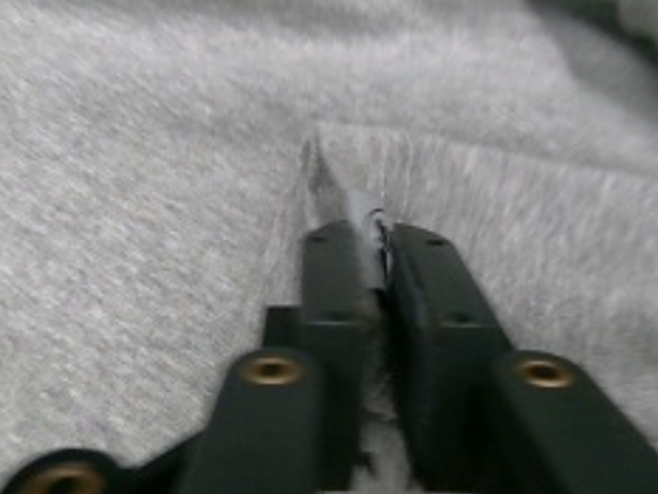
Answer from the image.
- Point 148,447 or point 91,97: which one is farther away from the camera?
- Point 91,97 lies farther out.
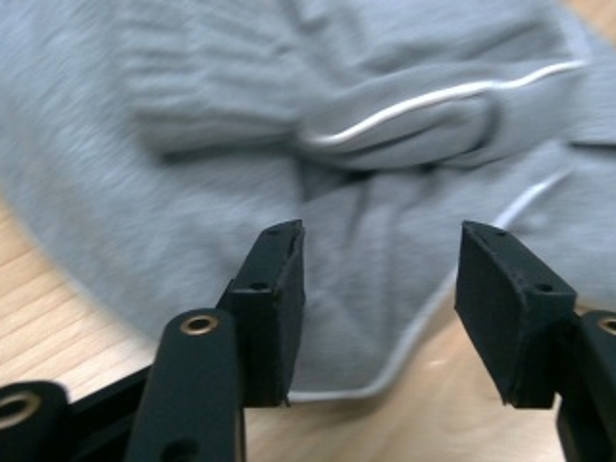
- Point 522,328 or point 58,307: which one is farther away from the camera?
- Point 58,307 lies farther out.
